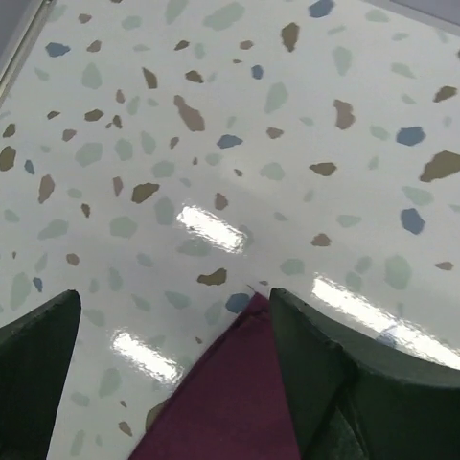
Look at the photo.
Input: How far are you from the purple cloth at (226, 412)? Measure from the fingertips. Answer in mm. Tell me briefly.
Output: 121 millimeters.
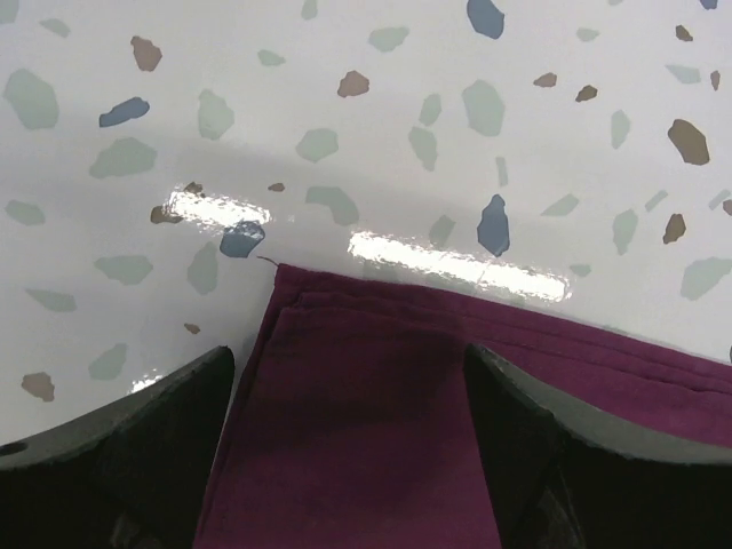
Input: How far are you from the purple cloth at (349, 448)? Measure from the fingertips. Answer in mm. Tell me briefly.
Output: 37 millimeters.
